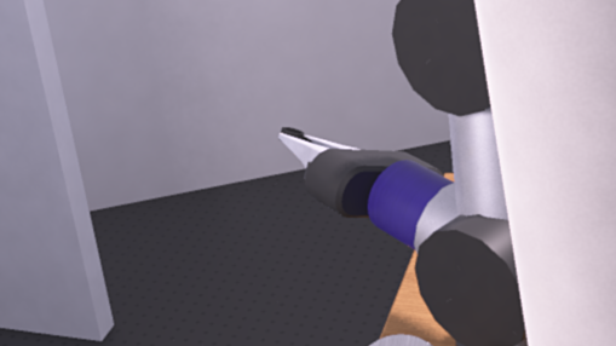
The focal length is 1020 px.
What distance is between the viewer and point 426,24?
753 millimetres

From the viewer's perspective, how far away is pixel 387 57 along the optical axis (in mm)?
2887

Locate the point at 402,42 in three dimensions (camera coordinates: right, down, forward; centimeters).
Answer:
(7.1, -9.8, 77.7)

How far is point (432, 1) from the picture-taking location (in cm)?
74.0

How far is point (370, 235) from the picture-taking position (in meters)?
2.62

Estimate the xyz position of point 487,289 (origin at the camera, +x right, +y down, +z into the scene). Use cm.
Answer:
(13.1, 8.6, 75.4)

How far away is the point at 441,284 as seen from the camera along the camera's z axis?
0.79 meters

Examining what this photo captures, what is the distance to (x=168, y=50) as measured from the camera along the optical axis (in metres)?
2.71

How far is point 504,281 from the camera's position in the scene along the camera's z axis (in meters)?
0.74

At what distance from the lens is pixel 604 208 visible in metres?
0.25

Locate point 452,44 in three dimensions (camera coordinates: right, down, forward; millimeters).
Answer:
(103, -92, 742)

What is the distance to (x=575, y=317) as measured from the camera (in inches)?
10.81
